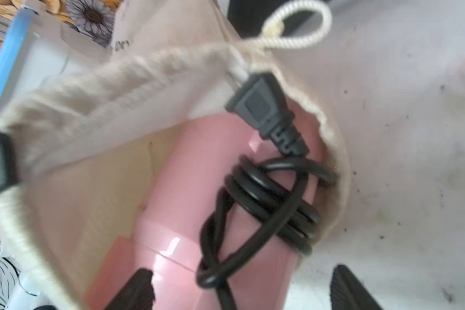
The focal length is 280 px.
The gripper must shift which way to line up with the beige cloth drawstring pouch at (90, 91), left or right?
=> left
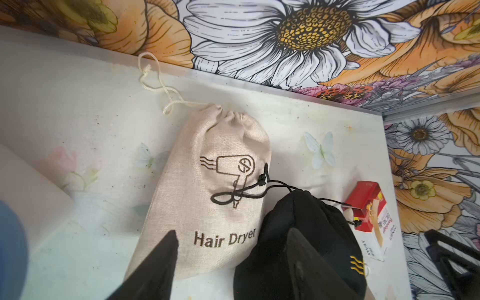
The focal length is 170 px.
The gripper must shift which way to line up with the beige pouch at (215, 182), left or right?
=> left
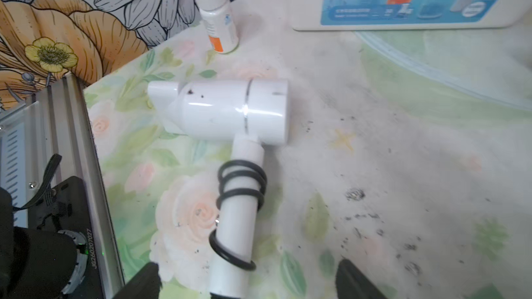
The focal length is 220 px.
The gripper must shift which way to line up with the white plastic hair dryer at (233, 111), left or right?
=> left
